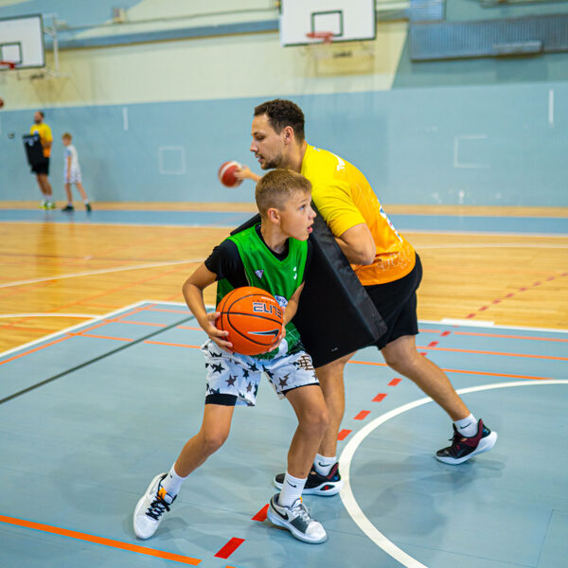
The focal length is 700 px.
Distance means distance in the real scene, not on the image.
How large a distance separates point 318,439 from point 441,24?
11938 millimetres

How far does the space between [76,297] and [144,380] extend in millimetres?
2744

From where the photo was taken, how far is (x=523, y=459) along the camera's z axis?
3.24 m

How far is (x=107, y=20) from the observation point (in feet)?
51.3

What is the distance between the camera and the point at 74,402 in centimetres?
412

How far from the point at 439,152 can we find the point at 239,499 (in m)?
11.5

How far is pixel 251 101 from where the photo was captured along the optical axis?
1471 cm

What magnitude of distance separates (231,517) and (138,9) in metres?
14.6

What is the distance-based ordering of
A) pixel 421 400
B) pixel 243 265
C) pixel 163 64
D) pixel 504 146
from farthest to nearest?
1. pixel 163 64
2. pixel 504 146
3. pixel 421 400
4. pixel 243 265

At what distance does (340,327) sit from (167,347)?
8.61 ft

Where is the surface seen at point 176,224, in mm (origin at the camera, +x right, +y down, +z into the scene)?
(-1892, -1042, 12383)

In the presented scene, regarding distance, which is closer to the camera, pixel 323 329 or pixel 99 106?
pixel 323 329

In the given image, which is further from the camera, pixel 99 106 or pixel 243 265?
pixel 99 106

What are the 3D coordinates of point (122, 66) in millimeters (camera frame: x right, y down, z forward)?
(-3594, -4838, 15656)

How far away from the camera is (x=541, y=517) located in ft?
8.95

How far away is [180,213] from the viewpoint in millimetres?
14266

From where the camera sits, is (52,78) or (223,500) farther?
(52,78)

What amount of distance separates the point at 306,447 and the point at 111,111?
1455cm

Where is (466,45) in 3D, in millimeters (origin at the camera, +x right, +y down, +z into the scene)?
(3331, -4352, 12852)

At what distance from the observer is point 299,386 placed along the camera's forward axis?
2.59m

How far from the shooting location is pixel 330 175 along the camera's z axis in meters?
2.78

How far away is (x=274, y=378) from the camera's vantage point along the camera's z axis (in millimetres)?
2639

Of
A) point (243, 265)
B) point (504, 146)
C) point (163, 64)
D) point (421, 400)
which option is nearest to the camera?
point (243, 265)
